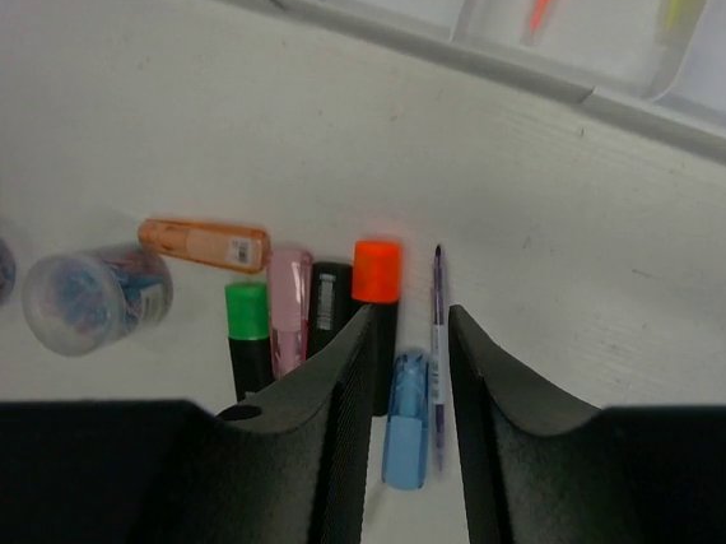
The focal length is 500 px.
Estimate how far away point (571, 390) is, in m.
0.287
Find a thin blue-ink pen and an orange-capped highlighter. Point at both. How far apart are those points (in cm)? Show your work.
Thin blue-ink pen: at (440, 368), depth ≈ 29.6 cm
Orange-capped highlighter: at (222, 245), depth ≈ 29.6 cm
Gap in the image plane ≈ 14.8 cm
Depth gap = 29.6 − 29.6 = 0.0 cm
Distance = √(gap in the image plane² + depth gap²) = √(14.8² + 0.0²) = 14.8 cm
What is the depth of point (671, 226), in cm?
26.3
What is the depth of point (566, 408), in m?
0.077
